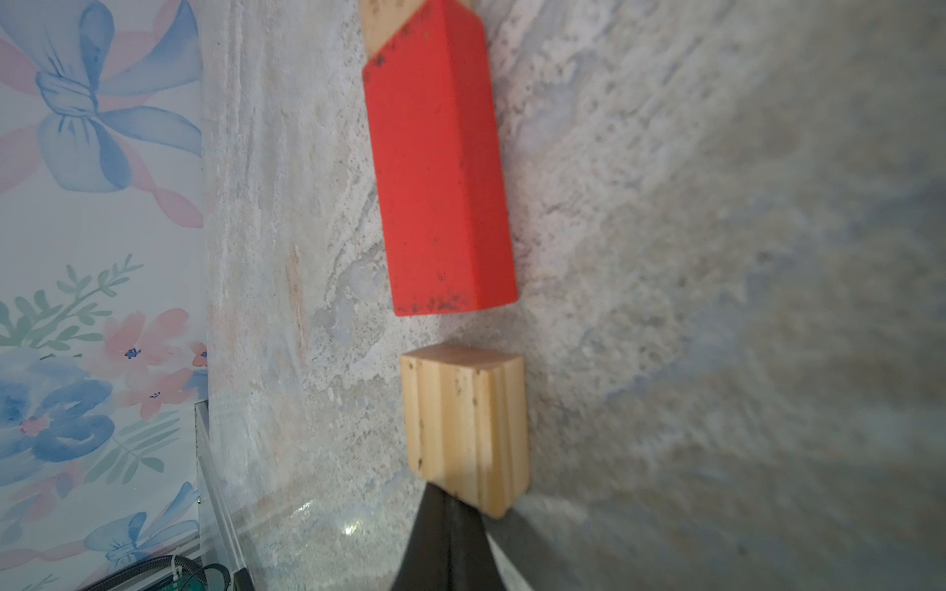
Q1. would 30 mm of forward travel leave the gripper short of the red block near x=428, y=93
Reply YES or NO.
A1. NO

Q2. What's the fingertip-to-target distance if the target is the yellow block near x=464, y=386?
A2. The fingertips are 39 mm from the yellow block near x=464, y=386.

Q3. how far to strafe and how far to raise or lower to aim at the red block near x=428, y=93
A3. Adjust 6 mm left and 92 mm up.

